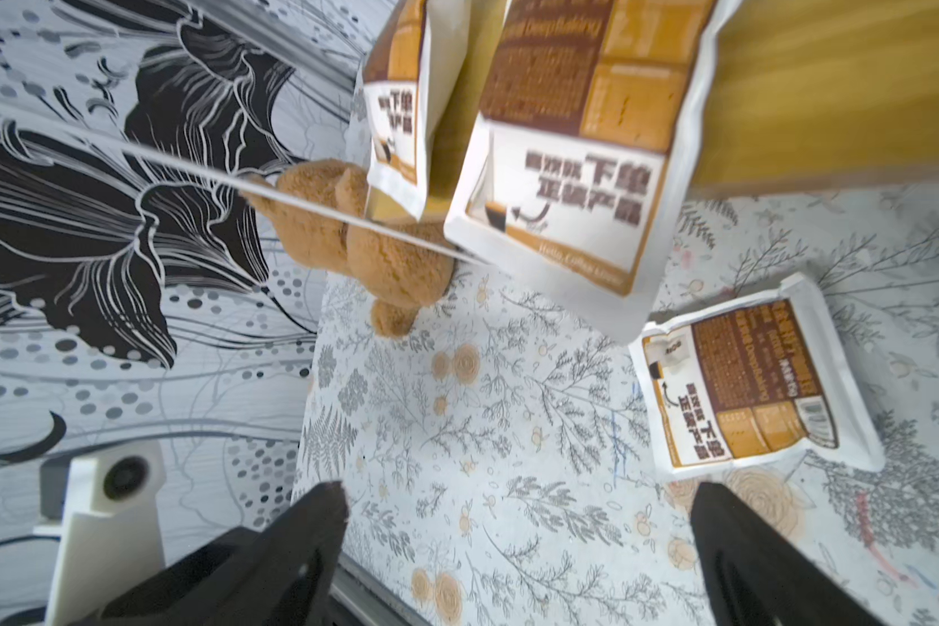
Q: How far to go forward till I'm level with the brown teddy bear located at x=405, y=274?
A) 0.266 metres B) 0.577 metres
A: A
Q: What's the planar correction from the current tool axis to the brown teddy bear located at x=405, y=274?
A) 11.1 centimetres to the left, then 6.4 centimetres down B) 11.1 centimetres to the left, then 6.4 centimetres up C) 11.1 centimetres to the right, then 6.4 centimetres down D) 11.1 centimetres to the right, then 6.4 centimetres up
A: A
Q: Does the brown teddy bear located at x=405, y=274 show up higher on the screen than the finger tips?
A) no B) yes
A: B
